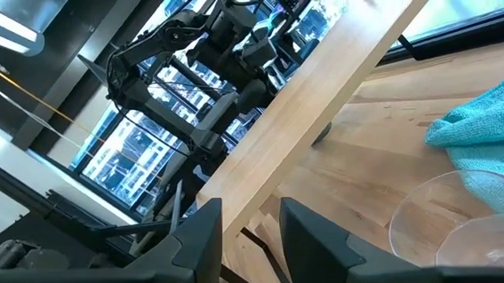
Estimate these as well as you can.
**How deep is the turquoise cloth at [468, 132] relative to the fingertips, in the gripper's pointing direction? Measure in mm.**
164

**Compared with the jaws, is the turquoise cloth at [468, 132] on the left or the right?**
right

